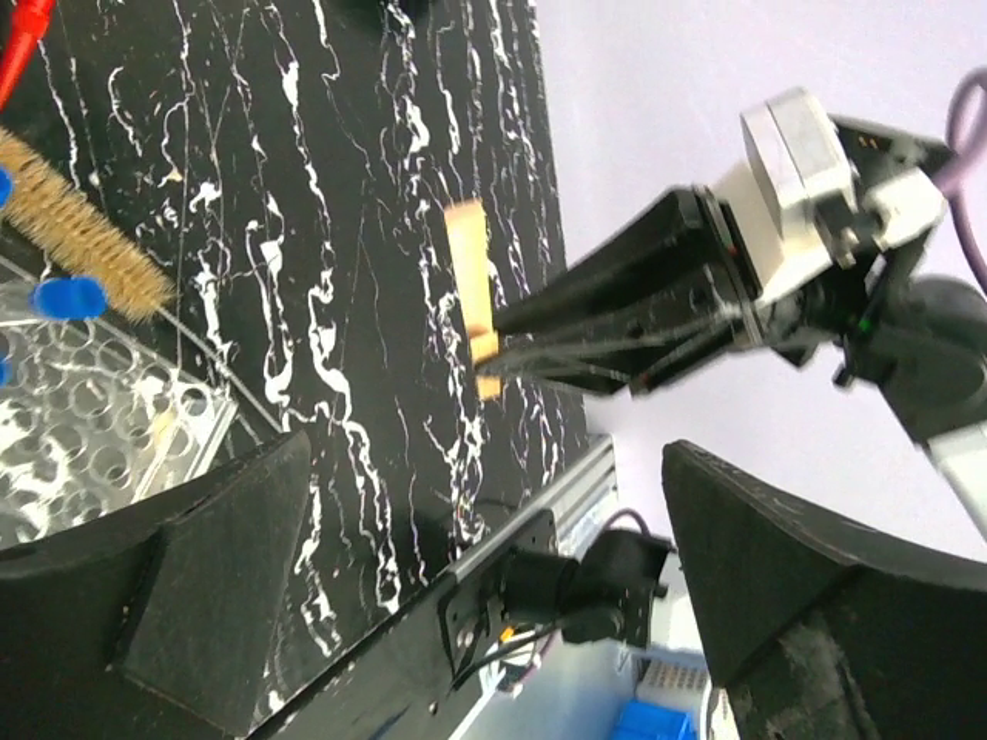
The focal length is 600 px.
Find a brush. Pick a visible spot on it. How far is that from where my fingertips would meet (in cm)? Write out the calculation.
Where the fingertips would meet: pixel (487, 453), depth: about 14.9 cm
Brush: pixel (50, 211), depth: about 23.5 cm
Forward = object depth - fingertip depth = 23.5 - 14.9 = 8.6 cm
Right of the fingertips: about -17.4 cm
Down from the fingertips: about -8.4 cm
Distance = sqrt(forward^2 + right^2 + down^2) = sqrt(8.6^2 + (-17.4)^2 + (-8.4)^2) = 21.1 cm
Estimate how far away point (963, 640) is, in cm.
5.6
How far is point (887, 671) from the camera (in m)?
0.07
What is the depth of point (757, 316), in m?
0.26
